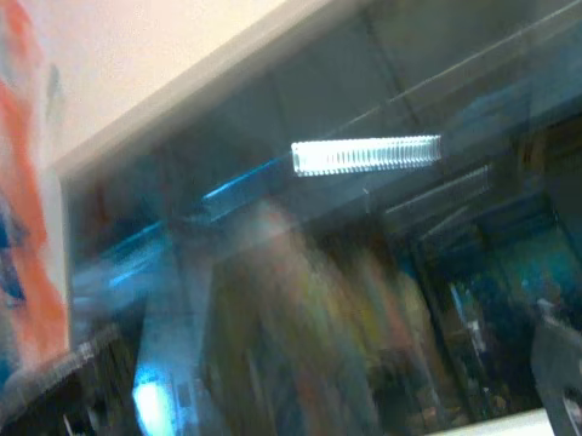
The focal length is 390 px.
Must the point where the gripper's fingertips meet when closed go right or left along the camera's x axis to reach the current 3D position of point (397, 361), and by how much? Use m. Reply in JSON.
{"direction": "right", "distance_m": 0.513}

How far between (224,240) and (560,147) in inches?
73.83

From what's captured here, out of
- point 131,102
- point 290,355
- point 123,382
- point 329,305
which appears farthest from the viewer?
point 329,305

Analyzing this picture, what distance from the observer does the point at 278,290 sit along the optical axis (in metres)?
1.749

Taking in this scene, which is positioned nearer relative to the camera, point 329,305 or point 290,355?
point 290,355

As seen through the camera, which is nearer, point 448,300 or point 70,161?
point 70,161

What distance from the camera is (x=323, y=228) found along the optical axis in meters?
2.050

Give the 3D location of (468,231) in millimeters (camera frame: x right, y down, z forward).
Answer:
(1038, 82, 2218)

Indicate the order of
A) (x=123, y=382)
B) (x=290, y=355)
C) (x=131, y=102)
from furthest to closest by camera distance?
(x=290, y=355)
(x=131, y=102)
(x=123, y=382)

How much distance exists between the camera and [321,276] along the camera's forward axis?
190.8 centimetres

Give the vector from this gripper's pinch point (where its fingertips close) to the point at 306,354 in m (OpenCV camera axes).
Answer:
(0.059, 0.543, 1.573)

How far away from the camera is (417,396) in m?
1.842

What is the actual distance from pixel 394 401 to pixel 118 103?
5.407 ft

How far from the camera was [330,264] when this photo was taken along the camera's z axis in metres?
1.963

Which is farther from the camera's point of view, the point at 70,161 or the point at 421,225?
the point at 421,225

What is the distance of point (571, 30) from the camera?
5.126 feet

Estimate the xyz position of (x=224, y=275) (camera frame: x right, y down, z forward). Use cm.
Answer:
(-26.7, 23.7, 164.6)

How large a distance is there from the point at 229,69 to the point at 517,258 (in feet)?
6.337

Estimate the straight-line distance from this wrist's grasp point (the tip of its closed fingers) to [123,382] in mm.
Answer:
46

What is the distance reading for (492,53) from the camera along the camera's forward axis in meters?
1.616

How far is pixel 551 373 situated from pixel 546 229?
238.2 cm

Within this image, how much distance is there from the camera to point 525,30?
1.540m

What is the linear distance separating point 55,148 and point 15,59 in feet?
0.875

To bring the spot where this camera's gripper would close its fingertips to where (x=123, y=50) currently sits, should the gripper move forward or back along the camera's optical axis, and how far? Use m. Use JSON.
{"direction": "forward", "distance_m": 0.810}

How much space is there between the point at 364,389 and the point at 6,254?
4.679 ft

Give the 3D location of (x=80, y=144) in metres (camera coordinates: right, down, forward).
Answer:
(-0.478, -0.168, 0.935)

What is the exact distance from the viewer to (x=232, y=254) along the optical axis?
1710 mm
